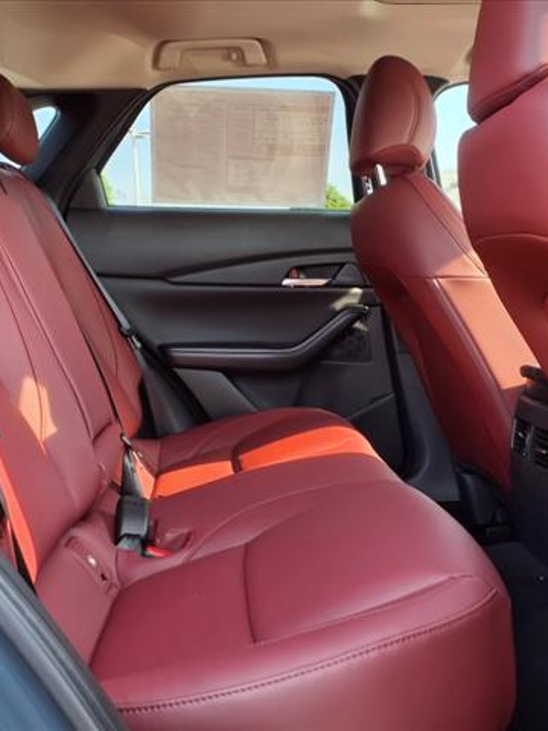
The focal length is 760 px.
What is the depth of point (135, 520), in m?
1.007
